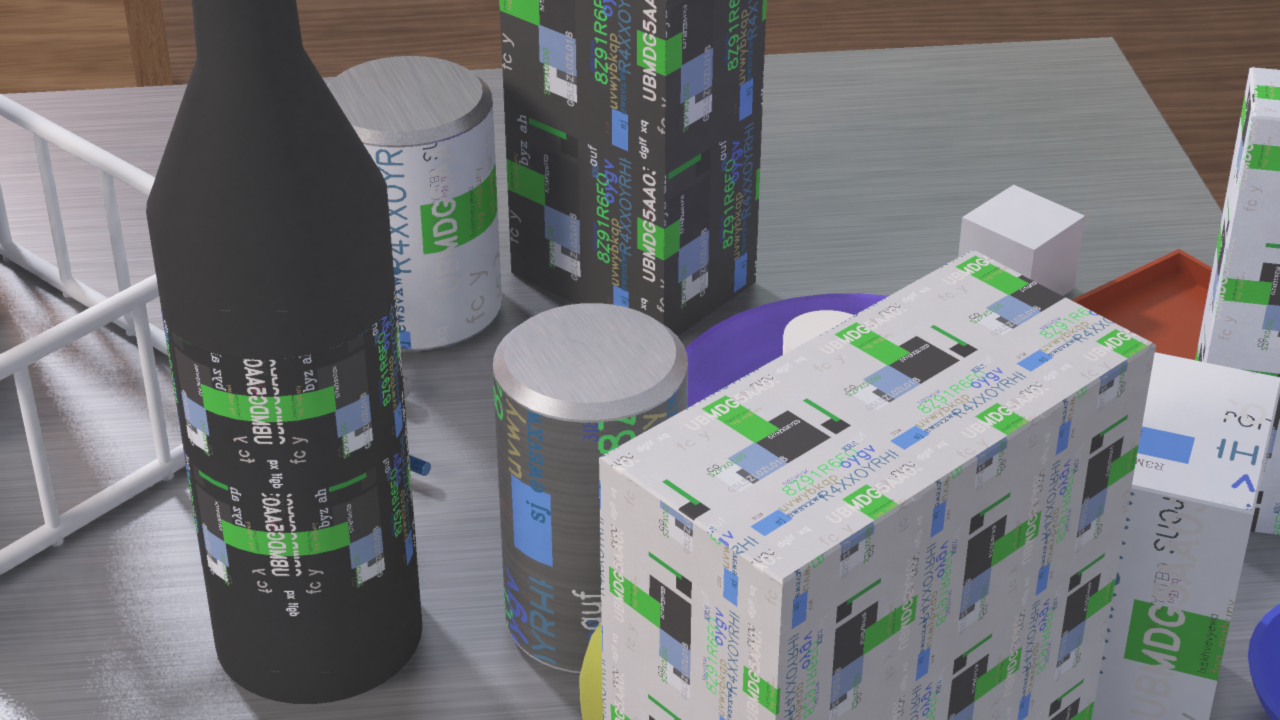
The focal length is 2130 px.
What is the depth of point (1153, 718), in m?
0.70
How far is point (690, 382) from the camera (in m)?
0.88
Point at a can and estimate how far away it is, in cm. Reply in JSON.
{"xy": [553, 450], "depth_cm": 70.4}
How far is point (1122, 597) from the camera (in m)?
0.68
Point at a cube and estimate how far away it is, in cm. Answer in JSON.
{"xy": [1027, 237], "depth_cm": 93.2}
